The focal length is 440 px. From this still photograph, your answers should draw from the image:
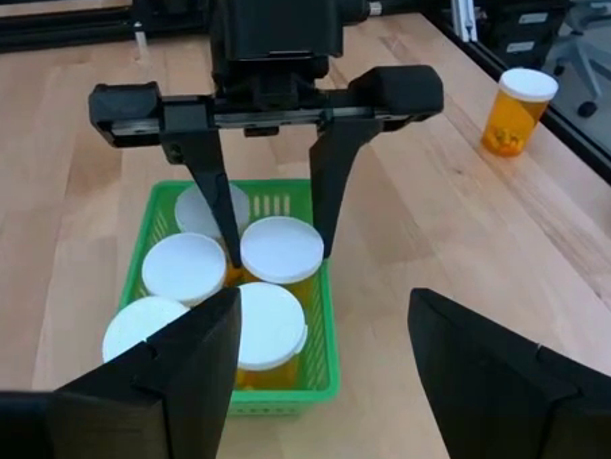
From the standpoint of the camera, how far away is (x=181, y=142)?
0.717ft

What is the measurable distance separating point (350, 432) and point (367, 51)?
478 millimetres

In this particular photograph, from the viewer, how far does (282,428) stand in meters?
0.242

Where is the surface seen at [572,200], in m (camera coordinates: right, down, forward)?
(0.226, -0.025, 0.386)

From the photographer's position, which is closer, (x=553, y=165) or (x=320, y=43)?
(x=320, y=43)

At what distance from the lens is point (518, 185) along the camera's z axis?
0.397 meters

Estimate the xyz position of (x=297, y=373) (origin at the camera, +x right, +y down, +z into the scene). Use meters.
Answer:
(-0.004, 0.072, 0.217)

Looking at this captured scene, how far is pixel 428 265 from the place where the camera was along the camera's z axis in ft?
1.077

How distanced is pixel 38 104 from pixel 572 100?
2302mm

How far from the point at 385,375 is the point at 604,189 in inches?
10.95

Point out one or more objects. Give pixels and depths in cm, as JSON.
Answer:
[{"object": "green basket", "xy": [142, 242], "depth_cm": 25.5}]

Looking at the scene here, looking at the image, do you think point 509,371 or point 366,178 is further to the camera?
point 366,178

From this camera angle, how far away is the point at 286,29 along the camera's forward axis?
18.3cm

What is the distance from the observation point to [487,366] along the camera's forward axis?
0.071 meters

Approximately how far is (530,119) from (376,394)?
28.5 cm

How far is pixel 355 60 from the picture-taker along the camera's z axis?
0.556 metres

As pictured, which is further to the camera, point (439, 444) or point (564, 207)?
point (564, 207)

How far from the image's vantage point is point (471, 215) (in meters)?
0.367
